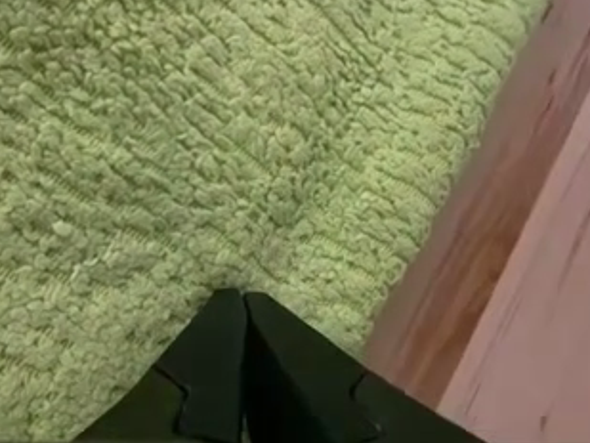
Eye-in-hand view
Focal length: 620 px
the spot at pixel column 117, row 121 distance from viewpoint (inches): 3.8
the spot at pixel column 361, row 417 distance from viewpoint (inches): 2.6
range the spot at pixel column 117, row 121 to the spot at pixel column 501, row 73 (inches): 3.4
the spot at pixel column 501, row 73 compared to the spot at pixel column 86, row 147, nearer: spot at pixel column 86, row 147
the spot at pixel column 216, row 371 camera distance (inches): 2.9
